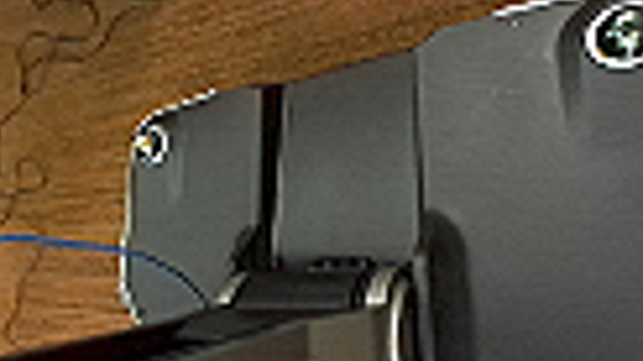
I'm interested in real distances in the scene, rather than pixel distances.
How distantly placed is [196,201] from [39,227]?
0.657 metres

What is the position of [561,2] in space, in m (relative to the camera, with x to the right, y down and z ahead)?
(0.210, -0.156, 0.434)

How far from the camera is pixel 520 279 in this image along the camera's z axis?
403 mm

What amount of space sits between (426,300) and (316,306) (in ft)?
0.296

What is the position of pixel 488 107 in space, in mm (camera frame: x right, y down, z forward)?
(153, -67, 447)

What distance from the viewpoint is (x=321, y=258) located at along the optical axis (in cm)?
51.7

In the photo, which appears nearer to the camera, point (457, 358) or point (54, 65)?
point (457, 358)

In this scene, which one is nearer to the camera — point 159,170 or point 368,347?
point 368,347

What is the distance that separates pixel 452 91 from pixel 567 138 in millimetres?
109

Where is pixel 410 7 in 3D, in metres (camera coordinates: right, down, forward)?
(0.129, -0.253, 0.716)

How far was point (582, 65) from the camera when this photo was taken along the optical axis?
1.371 ft

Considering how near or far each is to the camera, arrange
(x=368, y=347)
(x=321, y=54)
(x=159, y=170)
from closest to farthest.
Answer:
(x=368, y=347)
(x=159, y=170)
(x=321, y=54)

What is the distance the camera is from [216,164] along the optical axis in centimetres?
58.9

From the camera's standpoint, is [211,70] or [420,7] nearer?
[420,7]

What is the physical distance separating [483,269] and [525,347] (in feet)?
0.230

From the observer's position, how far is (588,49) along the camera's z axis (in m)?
0.414

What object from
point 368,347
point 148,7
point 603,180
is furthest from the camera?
point 148,7

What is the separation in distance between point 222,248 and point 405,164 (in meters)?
0.234

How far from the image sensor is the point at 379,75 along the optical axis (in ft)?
1.838

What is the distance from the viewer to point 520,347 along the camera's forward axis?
0.391 meters

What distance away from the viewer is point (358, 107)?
0.560m

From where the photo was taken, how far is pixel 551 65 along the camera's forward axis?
0.430 metres

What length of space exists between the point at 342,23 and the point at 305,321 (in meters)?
0.586
